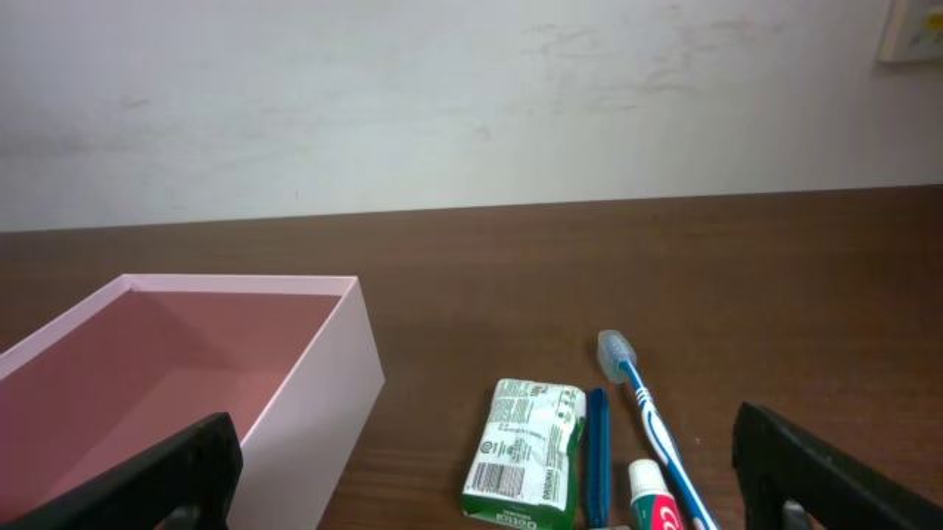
Please give the horizontal and the vertical move that line up the jaws with the green-and-white packet at pixel [525, 451].
Answer:
right 30 mm, down 125 mm
From the tips of the fingers, how far is it to the thin blue stick at pixel [596, 457]?
Answer:
about 202 mm
how far ahead of the gripper tips is the green-and-white packet at pixel [525, 451] along its axis
Answer:
about 118 mm
You're trying to reach the toothpaste tube at pixel [657, 499]. Move left or right?
Answer:
right
How much distance separates the camera from the toothpaste tube at pixel [657, 499]?
Answer:
about 229 mm
How much higher or lower than the tool line is the toothpaste tube at pixel [657, 499], as seen by the wrist camera?
Answer:
down 128 mm
Report the distance the blue toothbrush at pixel [647, 420] lies ahead of the fingertips along the gripper's heading.
Answer:
about 148 mm
